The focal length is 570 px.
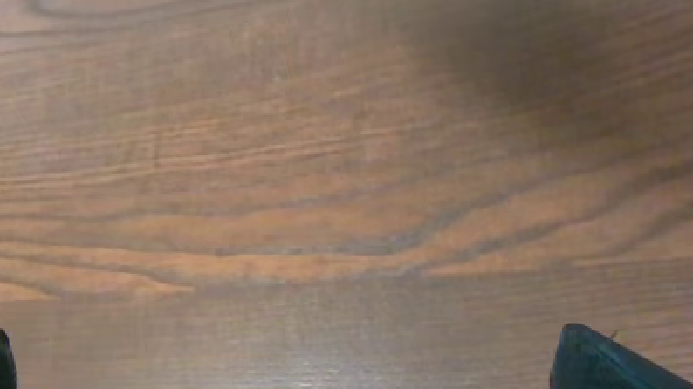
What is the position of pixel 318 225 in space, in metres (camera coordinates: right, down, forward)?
(-0.018, 0.019, 0.341)

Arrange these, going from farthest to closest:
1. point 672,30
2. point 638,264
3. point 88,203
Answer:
1. point 88,203
2. point 672,30
3. point 638,264

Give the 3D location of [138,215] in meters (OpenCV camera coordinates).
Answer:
(-0.140, 0.014, 0.369)

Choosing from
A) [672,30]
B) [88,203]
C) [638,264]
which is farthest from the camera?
[88,203]

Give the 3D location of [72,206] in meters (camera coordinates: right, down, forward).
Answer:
(-0.194, 0.009, 0.381)

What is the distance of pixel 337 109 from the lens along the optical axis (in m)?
0.356

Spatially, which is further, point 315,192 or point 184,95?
point 184,95

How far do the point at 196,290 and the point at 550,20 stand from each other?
267mm

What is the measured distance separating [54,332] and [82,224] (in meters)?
0.074

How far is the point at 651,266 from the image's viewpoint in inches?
11.87

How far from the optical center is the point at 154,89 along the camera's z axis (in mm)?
388

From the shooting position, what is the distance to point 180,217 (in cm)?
36.2

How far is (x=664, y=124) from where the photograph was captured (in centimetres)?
31.5

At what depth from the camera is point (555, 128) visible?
0.326m

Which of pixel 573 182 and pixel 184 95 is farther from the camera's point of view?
pixel 184 95

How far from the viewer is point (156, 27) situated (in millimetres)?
401

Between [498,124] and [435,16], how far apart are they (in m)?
0.081

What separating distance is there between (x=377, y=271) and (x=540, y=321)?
8.7 centimetres

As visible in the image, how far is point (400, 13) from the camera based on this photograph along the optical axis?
36.2cm

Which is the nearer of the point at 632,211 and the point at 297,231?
the point at 632,211

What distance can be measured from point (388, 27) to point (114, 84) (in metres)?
0.202

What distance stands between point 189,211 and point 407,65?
0.167 m

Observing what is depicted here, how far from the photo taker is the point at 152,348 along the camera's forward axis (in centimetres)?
34.5
